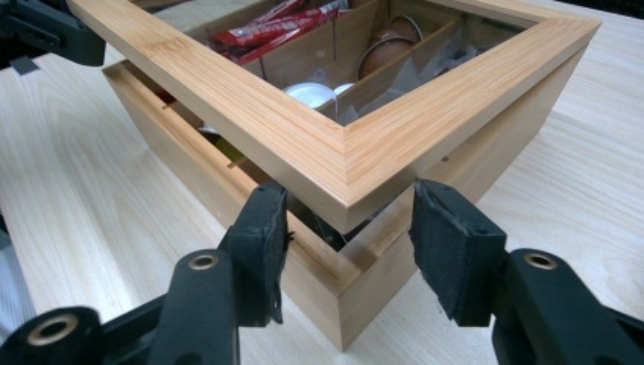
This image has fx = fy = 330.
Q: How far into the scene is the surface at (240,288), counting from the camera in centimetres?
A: Along the camera's viewing axis, the surface at (240,288) is 7.0 cm out.
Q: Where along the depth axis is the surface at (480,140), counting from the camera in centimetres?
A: The range from the camera to the surface at (480,140) is 16.4 cm.
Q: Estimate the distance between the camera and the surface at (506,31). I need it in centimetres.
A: From where the picture was taken, the surface at (506,31) is about 22.7 cm away.
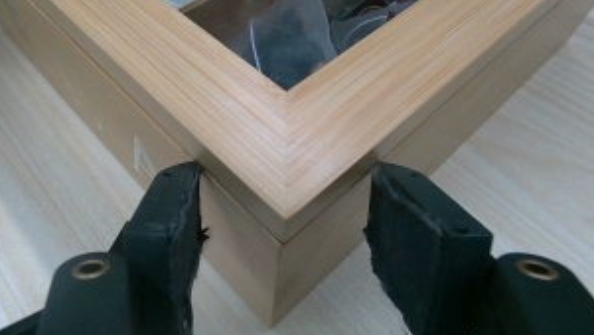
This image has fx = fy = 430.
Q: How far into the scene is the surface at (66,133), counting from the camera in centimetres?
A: Along the camera's viewing axis, the surface at (66,133) is 19.4 cm out.
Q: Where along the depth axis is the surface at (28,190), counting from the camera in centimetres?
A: The range from the camera to the surface at (28,190) is 17.6 cm.
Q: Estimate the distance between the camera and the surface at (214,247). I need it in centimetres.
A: From where the picture was taken, the surface at (214,247) is about 13.4 cm away.
